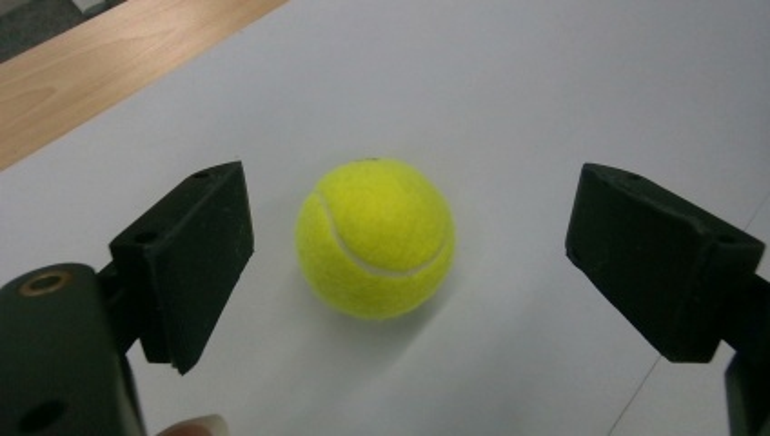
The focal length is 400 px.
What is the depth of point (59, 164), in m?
0.209
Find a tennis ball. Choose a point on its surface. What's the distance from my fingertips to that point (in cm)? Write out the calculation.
Where the fingertips would meet: pixel (402, 201), depth ≈ 10.8 cm
Tennis ball: pixel (375, 227), depth ≈ 13.7 cm
Ahead = object depth - fingertip depth = 13.7 - 10.8 = 2.9 cm
Right of the fingertips ≈ -0.8 cm
Down from the fingertips ≈ 0.8 cm
Distance = √(ahead² + right² + down²) = √(2.9² + (-0.8)² + 0.8²) = 3.1 cm
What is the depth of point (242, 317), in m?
0.182
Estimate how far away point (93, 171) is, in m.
0.208
